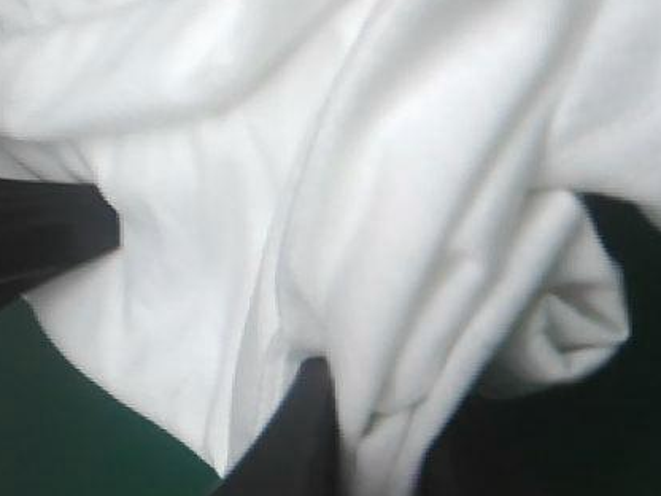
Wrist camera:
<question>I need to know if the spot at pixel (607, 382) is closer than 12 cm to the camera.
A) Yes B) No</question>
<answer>B</answer>
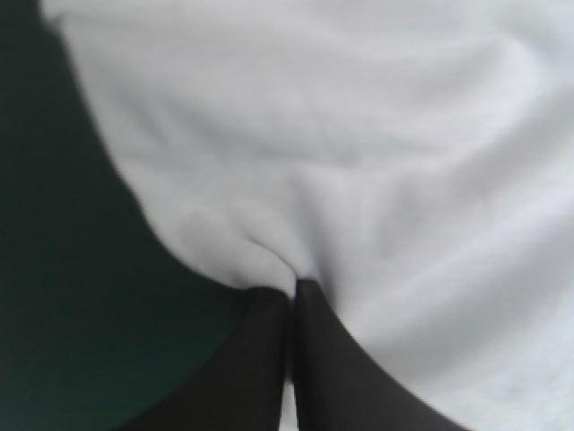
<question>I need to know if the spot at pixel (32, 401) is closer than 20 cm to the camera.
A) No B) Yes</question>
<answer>B</answer>
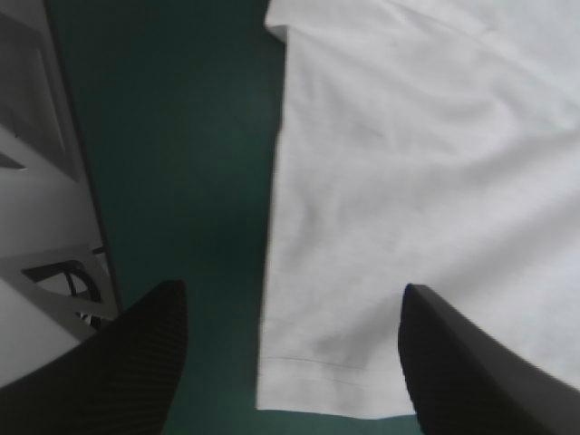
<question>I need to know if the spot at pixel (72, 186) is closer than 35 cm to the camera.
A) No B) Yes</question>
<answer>B</answer>
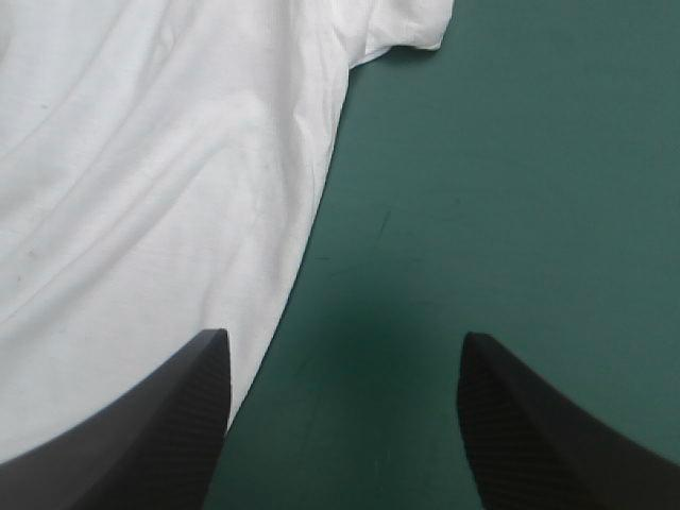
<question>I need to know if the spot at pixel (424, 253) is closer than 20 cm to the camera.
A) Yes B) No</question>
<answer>B</answer>
